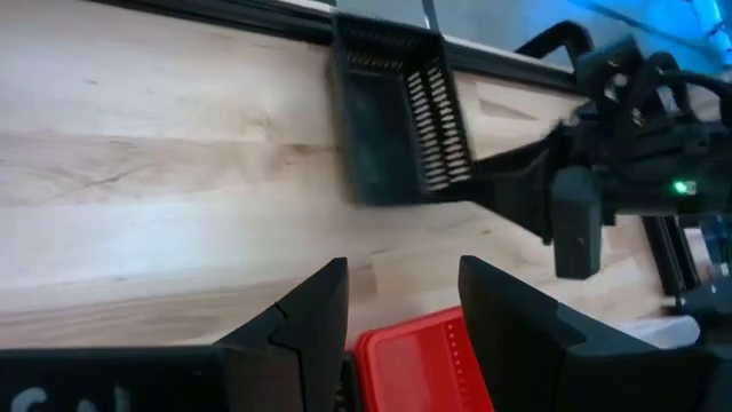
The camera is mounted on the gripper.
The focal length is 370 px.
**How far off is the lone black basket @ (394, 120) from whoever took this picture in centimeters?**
35.2 cm

